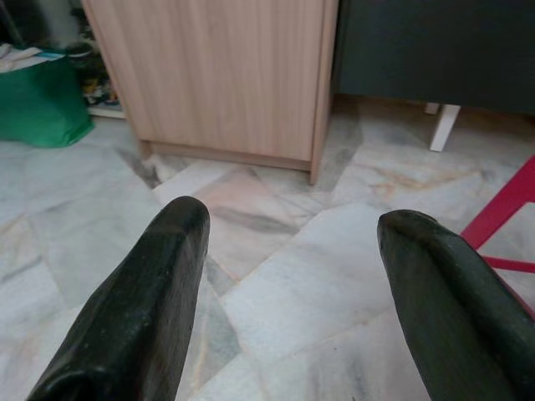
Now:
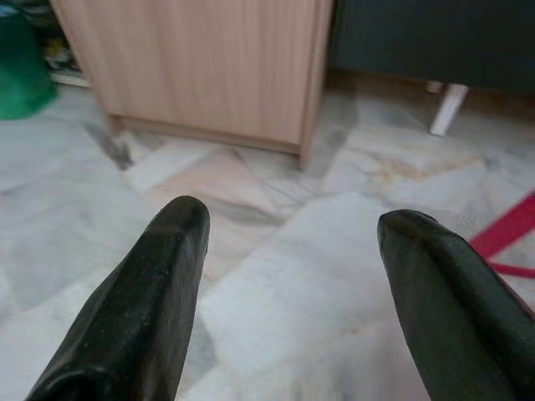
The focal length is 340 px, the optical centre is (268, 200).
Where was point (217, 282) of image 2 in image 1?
[239, 283]
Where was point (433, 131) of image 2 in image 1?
[432, 148]
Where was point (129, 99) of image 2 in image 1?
[159, 126]
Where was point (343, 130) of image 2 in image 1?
[349, 149]
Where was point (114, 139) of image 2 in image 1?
[144, 161]
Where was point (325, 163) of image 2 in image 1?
[333, 178]
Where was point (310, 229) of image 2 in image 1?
[321, 235]
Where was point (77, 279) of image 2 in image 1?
hidden
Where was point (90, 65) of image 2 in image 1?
[127, 99]
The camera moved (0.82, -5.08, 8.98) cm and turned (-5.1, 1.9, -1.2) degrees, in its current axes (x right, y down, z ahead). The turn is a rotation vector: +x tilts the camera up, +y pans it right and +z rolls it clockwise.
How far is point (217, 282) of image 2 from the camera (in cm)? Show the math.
In image 1: (239, 283)
Lens distortion: small
With the camera's turn undone = (239, 283) rotated by (5.1, -1.9, 1.2) degrees = (227, 251)
Disparity in y = 251 − 282 = -31 px
Pixels from centre = 251 − 200 = 51 px
Depth = (focal length × move down − pixels from centre × move ahead) ÷ disparity = (340 × (-5.08) − 51 × 8.98) ÷ (-31) = (-1727.2 − 457.98) ÷ (-31) = -2185.18 ÷ (-31) = 70.5 cm
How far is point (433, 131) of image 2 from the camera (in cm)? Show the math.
In image 1: (432, 148)
Lens distortion: small
With the camera's turn undone = (432, 148) rotated by (5.1, -1.9, 1.2) degrees = (422, 121)
Disparity in x = 422 − 433 = -11 px
Pixels from centre = 422 − 268 = 154 px
Depth = (focal length × move right − pixels from centre × move ahead) ÷ disparity = (340 × 0.82 − 154 × 8.98) ÷ (-11) = (278.8 − 1382.92) ÷ (-11) = -1104.12 ÷ (-11) = 100.4 cm
